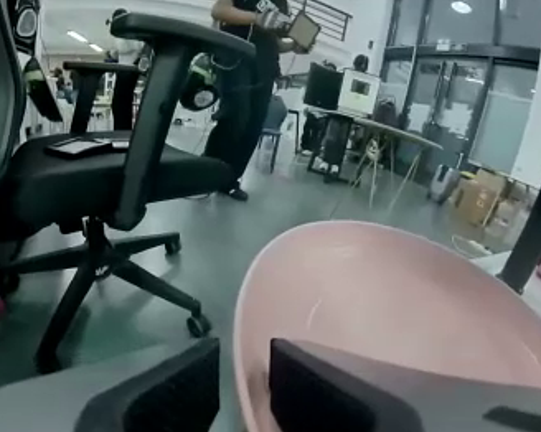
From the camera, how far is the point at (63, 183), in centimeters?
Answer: The depth is 30.9 centimeters.
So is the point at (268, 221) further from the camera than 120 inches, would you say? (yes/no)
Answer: no
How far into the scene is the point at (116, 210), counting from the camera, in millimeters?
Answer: The depth is 358 millimeters.
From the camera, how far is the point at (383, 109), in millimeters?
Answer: 4787 millimeters or so.
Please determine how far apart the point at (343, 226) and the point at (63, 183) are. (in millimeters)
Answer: ~401 millimeters
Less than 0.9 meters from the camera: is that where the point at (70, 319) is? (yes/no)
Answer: yes
